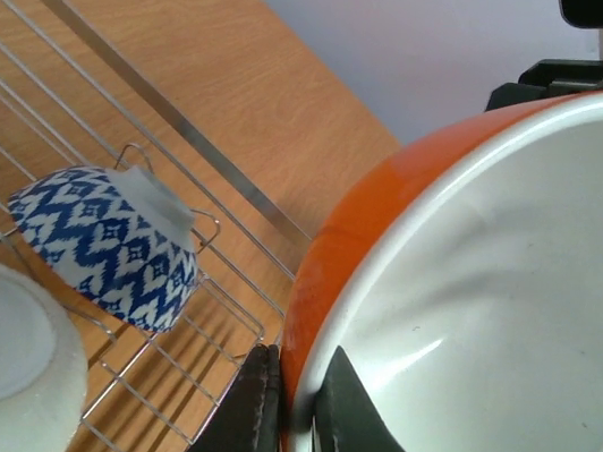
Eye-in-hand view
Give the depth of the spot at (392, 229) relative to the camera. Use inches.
2.8 inches or so.
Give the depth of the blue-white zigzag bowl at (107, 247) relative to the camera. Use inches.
8.3 inches or so.
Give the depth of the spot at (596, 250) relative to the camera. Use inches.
5.0 inches or so.
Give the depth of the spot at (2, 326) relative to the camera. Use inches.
6.4 inches or so.
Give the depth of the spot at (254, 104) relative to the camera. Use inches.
21.1 inches or so.
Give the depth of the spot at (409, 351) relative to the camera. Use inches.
5.4 inches or so.
